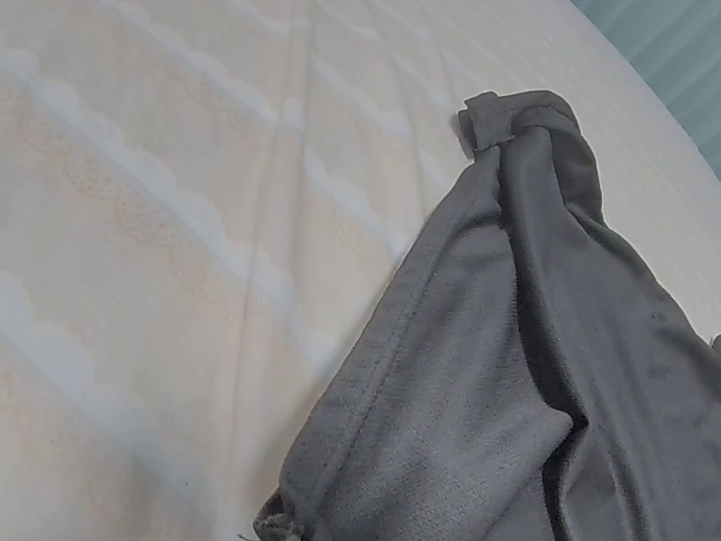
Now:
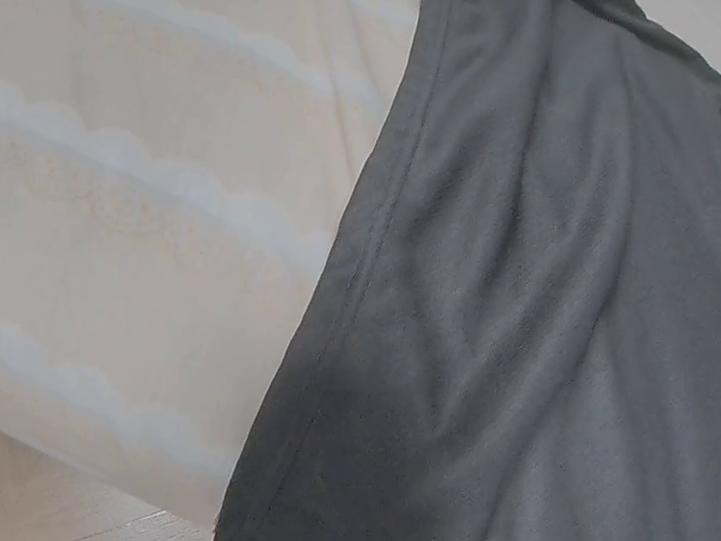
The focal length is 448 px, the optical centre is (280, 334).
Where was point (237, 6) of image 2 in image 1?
[183, 154]
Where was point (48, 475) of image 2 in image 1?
out of view
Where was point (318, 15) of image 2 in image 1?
[263, 186]
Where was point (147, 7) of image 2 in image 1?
[91, 130]
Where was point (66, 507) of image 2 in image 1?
out of view
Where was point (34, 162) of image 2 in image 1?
out of view
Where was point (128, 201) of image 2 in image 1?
out of view
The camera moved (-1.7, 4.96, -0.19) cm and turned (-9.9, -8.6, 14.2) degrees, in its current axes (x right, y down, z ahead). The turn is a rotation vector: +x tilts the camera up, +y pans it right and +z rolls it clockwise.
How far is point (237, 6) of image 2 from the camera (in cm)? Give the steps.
Same point in image 1: (183, 154)
Lens distortion: too large to triangulate
Depth ~ 17.3 cm
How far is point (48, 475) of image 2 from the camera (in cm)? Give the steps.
Same point in image 1: out of view, so can't triangulate
Depth ~ 49.5 cm
